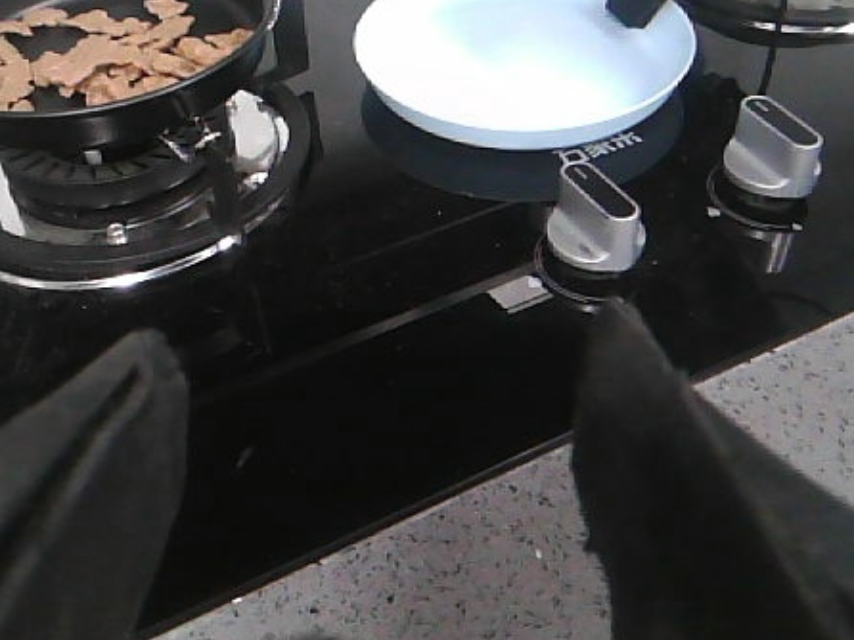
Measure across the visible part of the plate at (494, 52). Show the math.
Physical size ≈ 18.0 cm
Opposite edges: (355, 52), (694, 52)
Size in pixels = 694 - 355 = 339 px
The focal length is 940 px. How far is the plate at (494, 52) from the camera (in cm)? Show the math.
Depth = focal length · physical size / size in pixels = 940 · 18.0 / 339 = 49.9 cm
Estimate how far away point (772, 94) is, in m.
0.50
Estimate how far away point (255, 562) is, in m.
0.31
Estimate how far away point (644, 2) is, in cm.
51.5
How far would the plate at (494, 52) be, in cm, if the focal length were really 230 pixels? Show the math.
Depth = focal length · physical size / size in pixels = 230 · 18.0 / 339 = 12.2 cm
